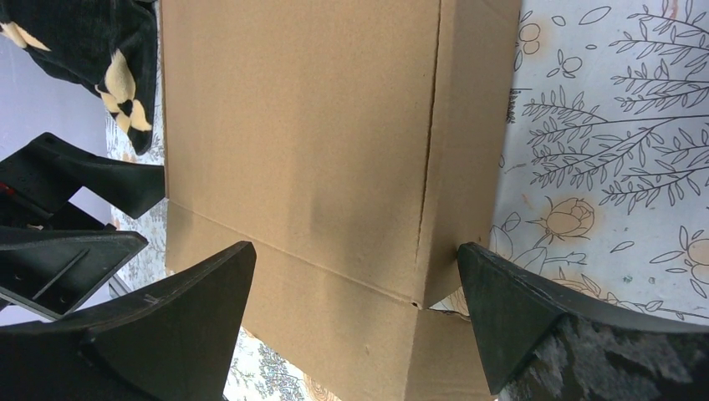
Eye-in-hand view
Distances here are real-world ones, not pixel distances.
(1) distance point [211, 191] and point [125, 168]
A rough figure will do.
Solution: The distance is about 0.13 meters.
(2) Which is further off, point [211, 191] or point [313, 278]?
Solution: Point [211, 191], it's more distant.
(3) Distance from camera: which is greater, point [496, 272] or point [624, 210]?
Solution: That's point [624, 210].
